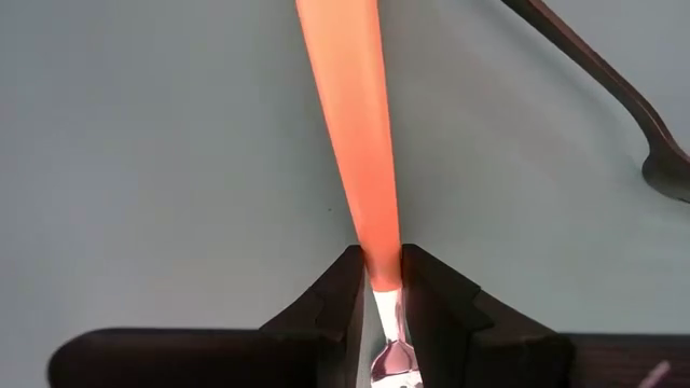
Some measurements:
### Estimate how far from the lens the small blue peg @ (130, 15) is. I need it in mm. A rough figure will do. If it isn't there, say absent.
absent

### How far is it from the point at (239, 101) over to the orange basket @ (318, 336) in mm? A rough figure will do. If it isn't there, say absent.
absent

